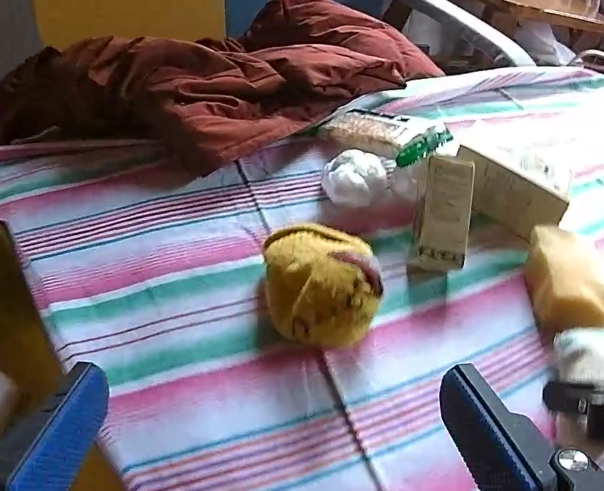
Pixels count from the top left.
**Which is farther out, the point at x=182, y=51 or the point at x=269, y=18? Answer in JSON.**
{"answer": "point at x=269, y=18"}

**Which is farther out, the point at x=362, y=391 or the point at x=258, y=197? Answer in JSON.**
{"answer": "point at x=258, y=197"}

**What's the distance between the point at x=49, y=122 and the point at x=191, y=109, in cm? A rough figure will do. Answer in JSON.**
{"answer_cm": 15}

